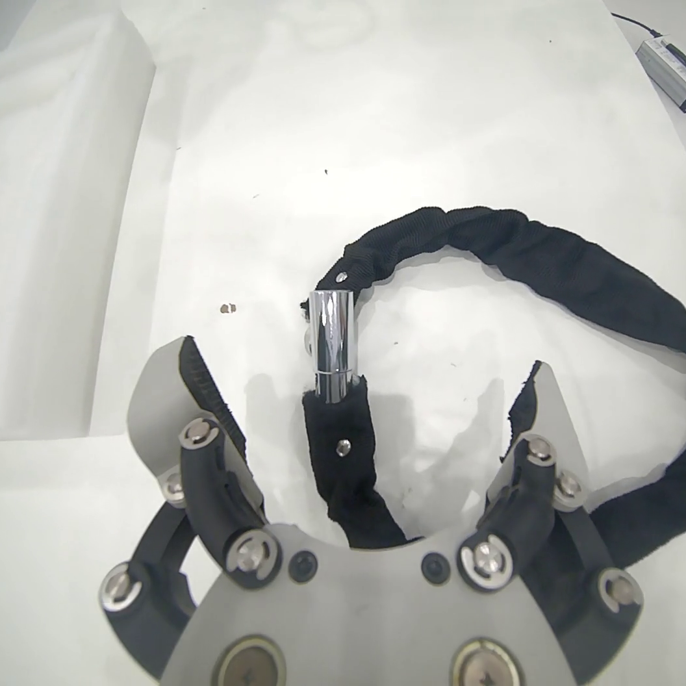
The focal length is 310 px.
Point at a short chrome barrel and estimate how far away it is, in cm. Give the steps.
Location: (332, 342)
Edges: (330, 290), (335, 402)
Apparent size = √((335 − 330)² + (402 − 290)²) = 112 px
True size ≈ 4.7 cm
Distance = focal length × true size ÷ apparent size = 310 × 4.7 ÷ 112 = 13.0 cm
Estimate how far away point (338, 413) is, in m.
0.13
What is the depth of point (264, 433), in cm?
15.7
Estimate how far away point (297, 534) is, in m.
0.06
